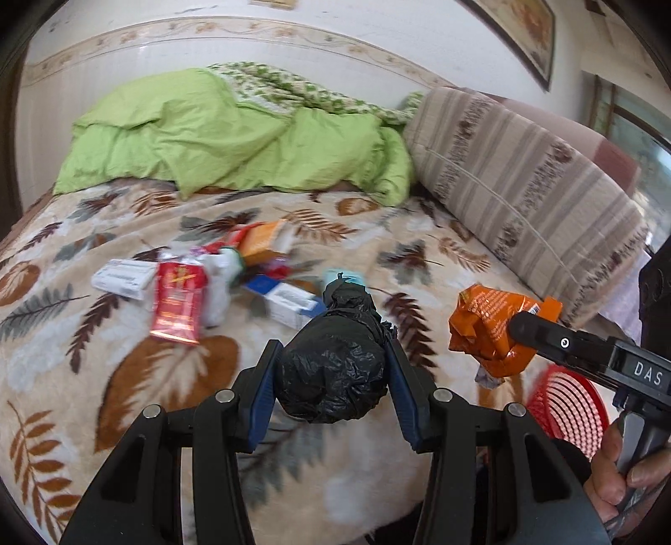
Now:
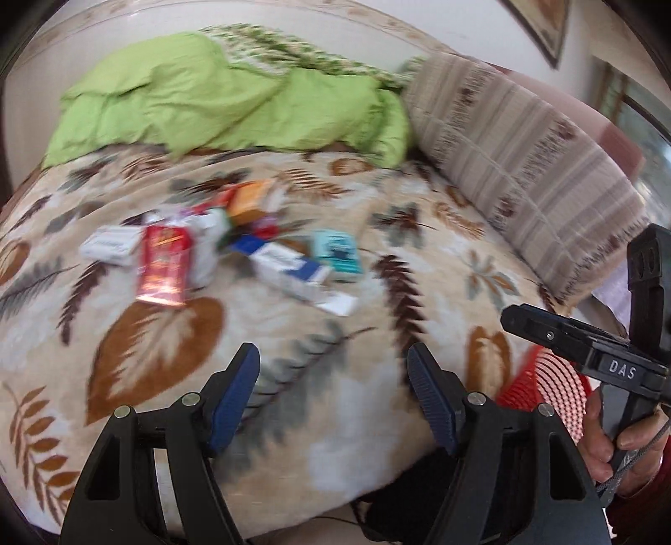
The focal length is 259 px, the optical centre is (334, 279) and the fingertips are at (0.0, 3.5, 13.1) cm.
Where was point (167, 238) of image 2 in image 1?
[181, 276]
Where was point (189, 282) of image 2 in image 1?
[203, 320]
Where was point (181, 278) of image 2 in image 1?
[194, 316]
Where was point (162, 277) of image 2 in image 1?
[175, 314]
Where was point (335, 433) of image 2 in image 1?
[352, 467]
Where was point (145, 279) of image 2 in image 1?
[158, 315]
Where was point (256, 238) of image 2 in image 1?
[268, 278]
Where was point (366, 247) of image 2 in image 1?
[376, 286]
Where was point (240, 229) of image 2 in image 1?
[253, 269]
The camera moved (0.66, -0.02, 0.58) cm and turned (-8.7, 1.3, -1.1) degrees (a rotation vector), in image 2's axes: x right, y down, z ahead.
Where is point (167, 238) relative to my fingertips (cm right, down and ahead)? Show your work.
Same point in image 1: (181, 276)
Lens distortion: too large to triangulate
Depth ~ 20.1 cm
Right of the camera ~ -15.4 cm
Down from the camera ~ -3.8 cm
From the fingertips = (right, down, depth) - fingertips = (-15.4, -3.8, 20.1) - (0.0, 3.5, 13.1) = (-15.4, -7.3, 7.0) cm
Between the fingers? no
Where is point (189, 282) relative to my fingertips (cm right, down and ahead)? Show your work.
Same point in image 1: (203, 320)
Lens distortion: too large to triangulate
Depth ~ 22.6 cm
Right of the camera ~ -14.3 cm
Down from the camera ~ 0.3 cm
From the fingertips = (right, down, depth) - fingertips = (-14.3, 0.3, 22.6) - (0.0, 3.5, 13.1) = (-14.3, -3.2, 9.5) cm
Between the fingers? no
